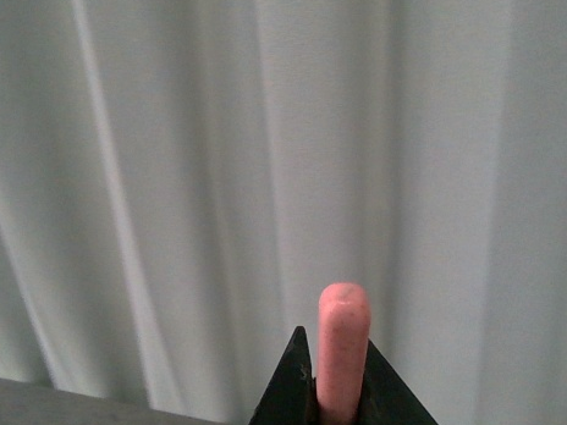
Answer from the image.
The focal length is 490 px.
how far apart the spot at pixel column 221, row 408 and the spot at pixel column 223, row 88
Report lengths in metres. 0.407 m
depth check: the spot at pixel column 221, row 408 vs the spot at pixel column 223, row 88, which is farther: the spot at pixel column 221, row 408
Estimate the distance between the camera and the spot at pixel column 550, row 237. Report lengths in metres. 0.399 m
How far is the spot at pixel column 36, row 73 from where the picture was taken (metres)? 0.469 m
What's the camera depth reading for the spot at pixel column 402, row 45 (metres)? 0.368 m
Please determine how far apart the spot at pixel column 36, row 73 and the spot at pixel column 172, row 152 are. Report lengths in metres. 0.155 m
